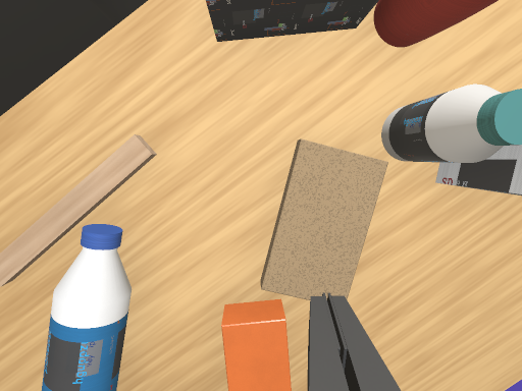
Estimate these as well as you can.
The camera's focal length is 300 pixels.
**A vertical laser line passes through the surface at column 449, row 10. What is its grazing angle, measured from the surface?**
2 deg.

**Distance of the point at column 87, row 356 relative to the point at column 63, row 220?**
11.4 centimeters.

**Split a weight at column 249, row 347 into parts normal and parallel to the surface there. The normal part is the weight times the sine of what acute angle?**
90 deg.

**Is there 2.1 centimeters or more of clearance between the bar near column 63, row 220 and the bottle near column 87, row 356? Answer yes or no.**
No.

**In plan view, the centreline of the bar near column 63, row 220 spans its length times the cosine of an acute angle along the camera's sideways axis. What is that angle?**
40 deg.

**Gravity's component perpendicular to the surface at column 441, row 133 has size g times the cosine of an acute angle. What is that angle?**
62 deg.

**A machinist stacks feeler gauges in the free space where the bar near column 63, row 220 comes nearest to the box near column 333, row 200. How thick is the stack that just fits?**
12.0 centimeters.

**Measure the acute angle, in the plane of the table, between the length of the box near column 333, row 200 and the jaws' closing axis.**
75 deg.

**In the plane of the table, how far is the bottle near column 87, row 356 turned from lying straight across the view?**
79 deg.

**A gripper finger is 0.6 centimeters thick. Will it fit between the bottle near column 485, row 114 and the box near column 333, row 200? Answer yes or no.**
Yes.

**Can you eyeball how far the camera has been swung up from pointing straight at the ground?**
8 deg.

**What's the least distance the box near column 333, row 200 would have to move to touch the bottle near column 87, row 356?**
11.4 centimeters.

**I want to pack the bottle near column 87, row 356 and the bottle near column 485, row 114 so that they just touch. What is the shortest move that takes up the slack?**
24.2 centimeters.

